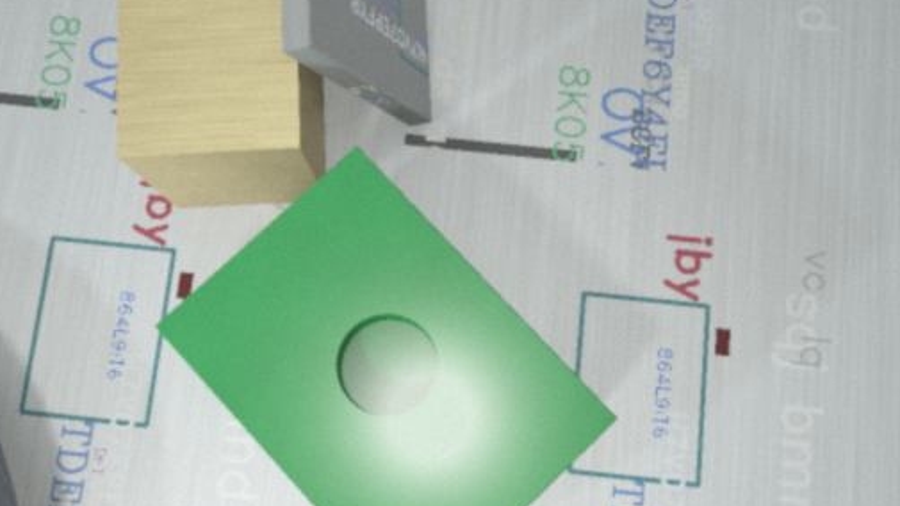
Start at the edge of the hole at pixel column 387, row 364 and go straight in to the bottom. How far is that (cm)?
1.6
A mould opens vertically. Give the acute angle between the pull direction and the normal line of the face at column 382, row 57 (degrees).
66
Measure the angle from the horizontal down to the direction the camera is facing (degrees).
80
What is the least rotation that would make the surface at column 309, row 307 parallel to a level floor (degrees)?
0
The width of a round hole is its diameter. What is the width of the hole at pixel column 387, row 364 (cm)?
2.7
